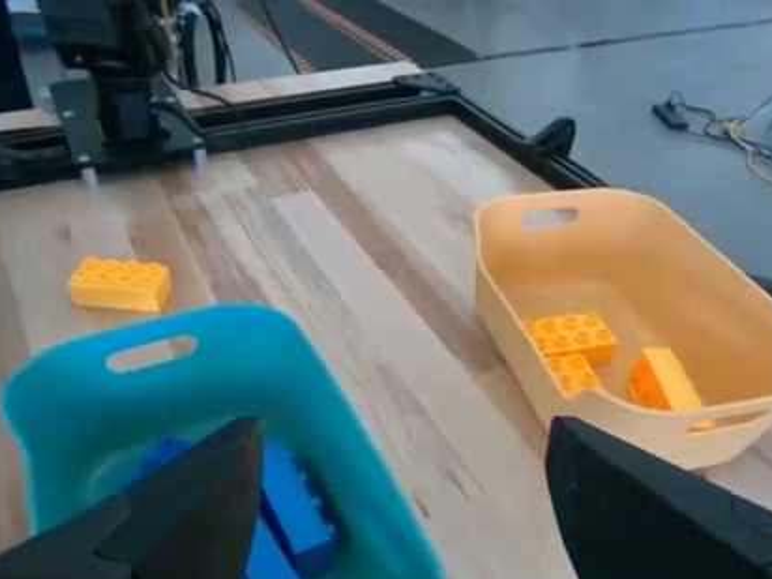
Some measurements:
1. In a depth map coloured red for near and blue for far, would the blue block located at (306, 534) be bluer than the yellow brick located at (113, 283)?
no
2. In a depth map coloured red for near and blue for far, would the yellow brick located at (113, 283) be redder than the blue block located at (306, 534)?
no
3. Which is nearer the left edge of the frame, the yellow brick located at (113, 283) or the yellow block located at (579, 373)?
the yellow brick
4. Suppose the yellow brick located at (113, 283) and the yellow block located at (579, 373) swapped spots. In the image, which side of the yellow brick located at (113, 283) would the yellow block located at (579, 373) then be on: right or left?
left
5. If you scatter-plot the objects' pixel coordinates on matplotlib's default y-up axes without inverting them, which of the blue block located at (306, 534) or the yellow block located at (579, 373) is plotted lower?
the yellow block
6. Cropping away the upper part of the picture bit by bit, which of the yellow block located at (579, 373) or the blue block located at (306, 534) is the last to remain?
the blue block
